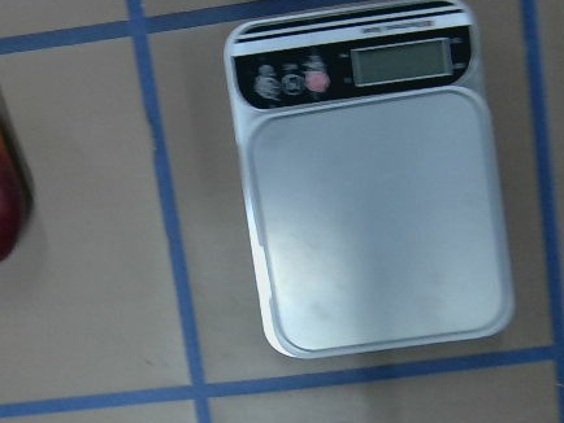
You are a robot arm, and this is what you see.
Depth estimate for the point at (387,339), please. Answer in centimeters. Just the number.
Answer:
39.2
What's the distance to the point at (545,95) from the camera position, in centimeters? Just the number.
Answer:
39.9
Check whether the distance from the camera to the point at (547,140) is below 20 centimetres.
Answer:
No.
